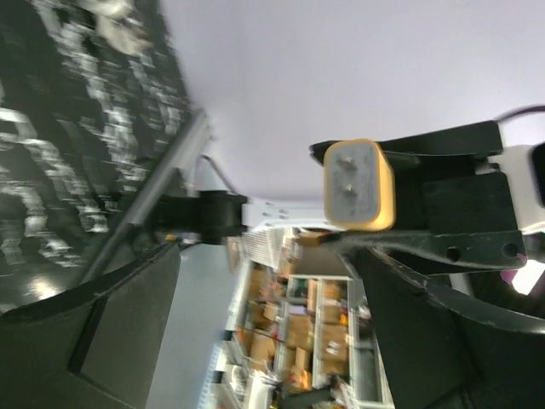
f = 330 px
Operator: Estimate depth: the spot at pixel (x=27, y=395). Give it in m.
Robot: 0.060 meters
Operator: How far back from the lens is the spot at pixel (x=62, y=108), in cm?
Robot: 37.4 centimeters
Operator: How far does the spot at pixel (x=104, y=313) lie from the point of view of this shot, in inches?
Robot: 3.2 inches
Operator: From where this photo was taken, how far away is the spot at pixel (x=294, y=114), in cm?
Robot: 75.0 centimeters
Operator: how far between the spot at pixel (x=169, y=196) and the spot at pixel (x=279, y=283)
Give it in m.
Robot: 3.419 meters
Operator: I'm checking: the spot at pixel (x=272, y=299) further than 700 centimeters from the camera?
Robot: nope
